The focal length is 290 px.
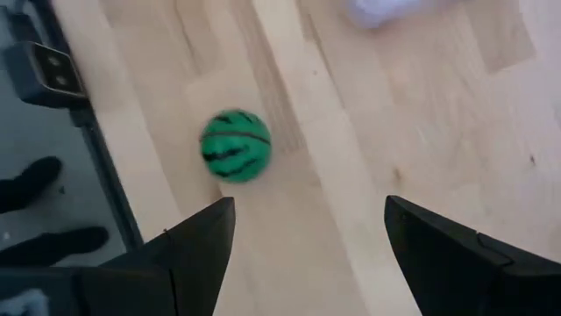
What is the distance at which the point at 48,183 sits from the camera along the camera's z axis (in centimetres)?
113.1

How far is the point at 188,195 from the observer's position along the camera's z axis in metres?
0.277

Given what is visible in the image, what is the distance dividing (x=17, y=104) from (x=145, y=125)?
125.8 cm

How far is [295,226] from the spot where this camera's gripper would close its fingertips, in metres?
0.174

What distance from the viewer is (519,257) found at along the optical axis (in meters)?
0.060

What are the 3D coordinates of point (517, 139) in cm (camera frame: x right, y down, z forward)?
(22.9, -2.0, 27.1)

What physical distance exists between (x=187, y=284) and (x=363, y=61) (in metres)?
0.260

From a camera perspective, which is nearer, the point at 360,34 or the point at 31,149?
the point at 360,34

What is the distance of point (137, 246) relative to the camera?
28.0 centimetres

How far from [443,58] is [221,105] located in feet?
0.721

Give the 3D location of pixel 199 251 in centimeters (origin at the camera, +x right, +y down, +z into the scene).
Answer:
(-2.1, 2.4, 7.2)

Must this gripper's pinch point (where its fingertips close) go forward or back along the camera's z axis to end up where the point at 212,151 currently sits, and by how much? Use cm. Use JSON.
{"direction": "forward", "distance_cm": 11.2}

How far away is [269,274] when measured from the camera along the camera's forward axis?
278 millimetres

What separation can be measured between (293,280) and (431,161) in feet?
0.585

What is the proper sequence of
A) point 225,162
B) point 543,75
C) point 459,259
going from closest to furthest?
point 459,259 < point 225,162 < point 543,75

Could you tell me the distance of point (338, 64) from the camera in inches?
10.73

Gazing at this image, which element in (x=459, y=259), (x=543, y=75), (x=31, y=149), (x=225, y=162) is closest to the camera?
(x=459, y=259)

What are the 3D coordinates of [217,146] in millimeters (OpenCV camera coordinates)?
(-49, -10, 219)

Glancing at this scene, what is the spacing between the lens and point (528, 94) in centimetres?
27.0

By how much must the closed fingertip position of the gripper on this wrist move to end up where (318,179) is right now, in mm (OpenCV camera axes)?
(26, 1, 166)

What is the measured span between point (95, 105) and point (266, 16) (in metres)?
0.189

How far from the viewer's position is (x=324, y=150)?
275 mm

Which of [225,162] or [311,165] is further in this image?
[311,165]

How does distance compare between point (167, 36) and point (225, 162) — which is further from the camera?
point (167, 36)

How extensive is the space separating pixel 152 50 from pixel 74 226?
1173 mm

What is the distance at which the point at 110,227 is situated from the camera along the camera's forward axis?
3.723ft

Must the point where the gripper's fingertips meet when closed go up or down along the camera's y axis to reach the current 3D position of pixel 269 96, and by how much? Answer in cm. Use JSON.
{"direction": "up", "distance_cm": 7.9}
